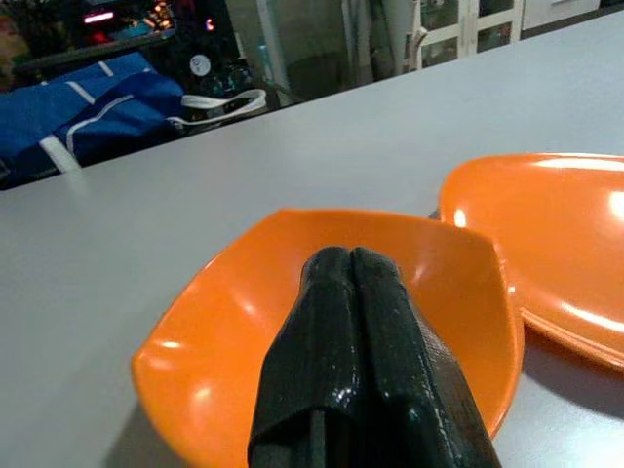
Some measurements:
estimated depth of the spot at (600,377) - 0.20 metres.
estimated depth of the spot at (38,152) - 0.62 metres.
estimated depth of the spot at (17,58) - 0.94 metres.
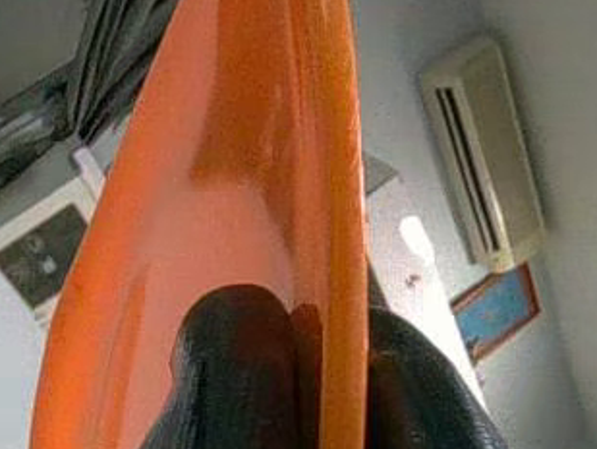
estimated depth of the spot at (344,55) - 0.08 metres.
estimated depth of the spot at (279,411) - 0.07 metres.
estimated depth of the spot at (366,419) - 0.07 metres.
